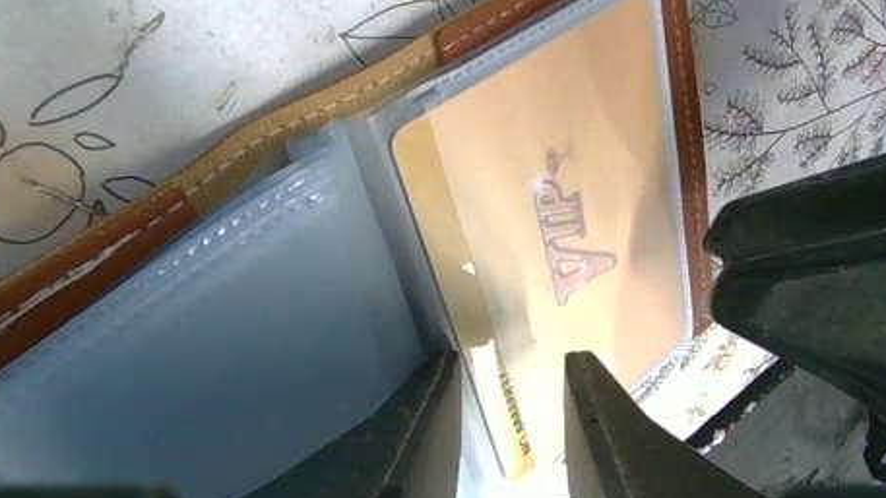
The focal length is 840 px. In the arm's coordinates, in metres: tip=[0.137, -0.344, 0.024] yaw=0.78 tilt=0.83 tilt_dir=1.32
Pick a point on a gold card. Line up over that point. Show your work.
Gold card: at (536, 161)
Where the gripper would land: (503, 351)
Gap right in the picture: about 0.007 m
Gap up in the picture: about 0.035 m
Picture right, in the arm's axes = (cos(yaw), sin(yaw)) = (cos(0.78), sin(0.78)) = (0.711, 0.703)
Picture up, in the arm's axes = (-sin(yaw), cos(yaw)) = (-0.703, 0.711)
Move = gap right * picture right + gap up * picture up = 0.007 * (0.711, 0.703) + 0.035 * (-0.703, 0.711) = (-0.020, 0.030) m
New position = tip + move = (0.137, -0.344) + (-0.020, 0.030) = (0.117, -0.314) m
Distance to move = sqrt((-0.020)^2 + 0.030^2) = 0.036 m
Lined up before the move (within 0.02 m)? 0.036 >= 0.02, so no
